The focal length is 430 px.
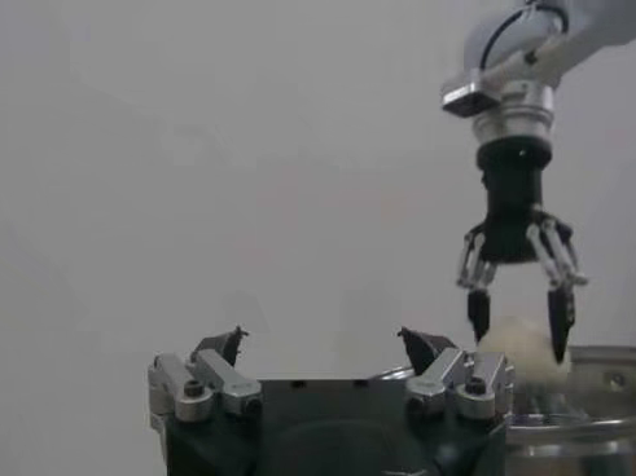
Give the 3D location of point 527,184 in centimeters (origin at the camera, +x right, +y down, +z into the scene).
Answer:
(19.4, -5.0, 40.2)

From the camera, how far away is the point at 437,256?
0.689 meters

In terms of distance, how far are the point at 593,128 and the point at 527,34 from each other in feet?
1.585

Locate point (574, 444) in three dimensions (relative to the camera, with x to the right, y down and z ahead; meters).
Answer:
(0.143, 0.116, 0.242)

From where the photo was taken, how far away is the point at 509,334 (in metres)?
0.360

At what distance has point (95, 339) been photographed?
560 mm

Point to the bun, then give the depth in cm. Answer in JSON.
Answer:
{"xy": [522, 347], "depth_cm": 35.3}

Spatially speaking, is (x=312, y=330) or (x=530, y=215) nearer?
(x=530, y=215)

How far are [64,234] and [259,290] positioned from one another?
276mm

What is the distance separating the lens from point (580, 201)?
0.765 m

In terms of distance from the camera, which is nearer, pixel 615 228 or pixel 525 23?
pixel 525 23

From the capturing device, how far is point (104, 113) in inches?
22.73

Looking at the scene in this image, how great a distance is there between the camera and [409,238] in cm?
67.9

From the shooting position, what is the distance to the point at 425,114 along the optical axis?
2.275 ft

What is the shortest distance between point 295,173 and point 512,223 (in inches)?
13.11

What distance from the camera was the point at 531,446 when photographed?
24.7cm

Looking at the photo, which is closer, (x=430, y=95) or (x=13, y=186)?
(x=13, y=186)

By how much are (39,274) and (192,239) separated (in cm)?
20.4
